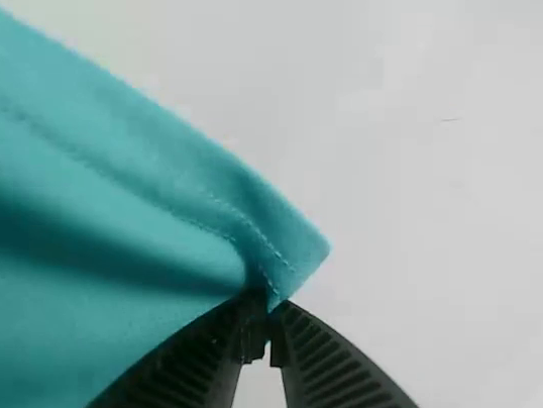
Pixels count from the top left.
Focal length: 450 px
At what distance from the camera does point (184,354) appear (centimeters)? From where the picture was taken, point (184,354) is about 10.0 cm away.
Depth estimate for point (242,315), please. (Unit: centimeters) In this image, the depth of point (242,315) is roughly 11.7 cm.
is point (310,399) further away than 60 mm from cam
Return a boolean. True
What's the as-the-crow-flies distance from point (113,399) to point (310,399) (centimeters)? Going straight from point (113,399) to point (310,399) covers 3.7 cm.
